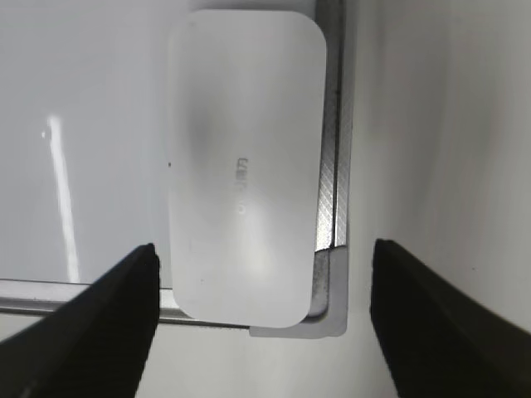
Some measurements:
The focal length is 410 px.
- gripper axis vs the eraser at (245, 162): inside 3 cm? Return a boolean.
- True
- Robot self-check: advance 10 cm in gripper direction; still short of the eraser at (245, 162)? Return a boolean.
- False
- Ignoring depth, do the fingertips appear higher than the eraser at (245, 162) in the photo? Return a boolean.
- False
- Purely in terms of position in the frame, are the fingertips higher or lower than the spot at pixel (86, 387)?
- Higher
